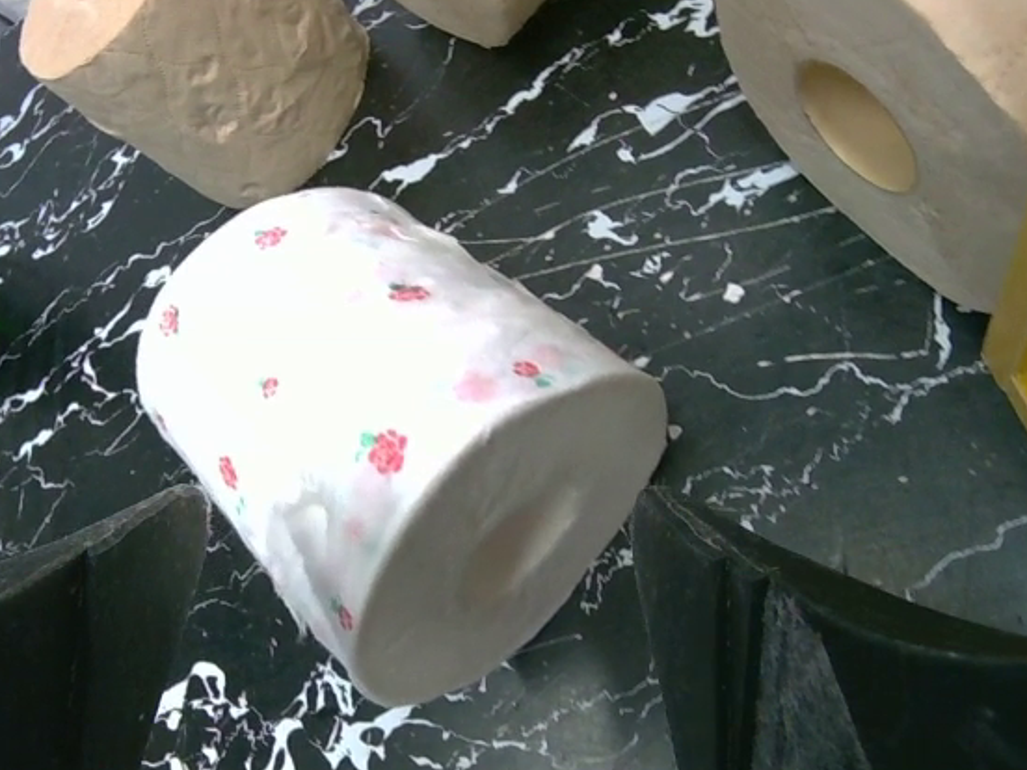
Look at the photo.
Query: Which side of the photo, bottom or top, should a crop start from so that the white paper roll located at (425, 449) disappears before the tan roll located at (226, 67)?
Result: bottom
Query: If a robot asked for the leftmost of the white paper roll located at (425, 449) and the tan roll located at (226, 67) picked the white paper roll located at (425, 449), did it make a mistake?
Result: yes
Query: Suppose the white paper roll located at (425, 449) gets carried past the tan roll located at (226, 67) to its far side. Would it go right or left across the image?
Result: left
